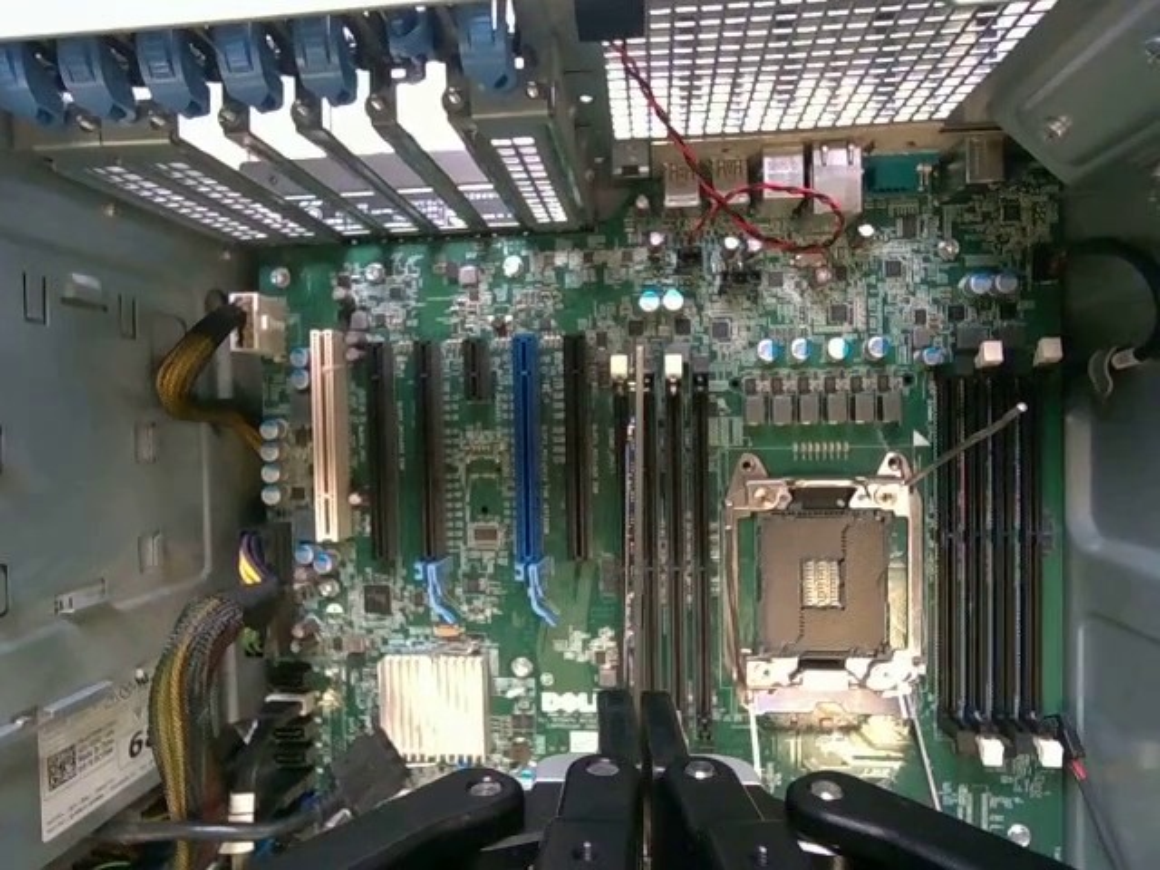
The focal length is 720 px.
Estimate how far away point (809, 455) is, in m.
0.28
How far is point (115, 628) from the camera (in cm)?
23.1
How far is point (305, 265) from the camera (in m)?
0.30
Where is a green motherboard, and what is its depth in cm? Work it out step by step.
Pixel: (510, 361)
Edge pixels: (293, 525), (1061, 511)
Apparent span = sqrt((1061 - 293)**2 + (525 - 511)**2) = 768 px
Physical span ~ 30.9 cm
Depth = focal length * physical span / apparent span = 720 * 30.9 / 768 = 29.0 cm
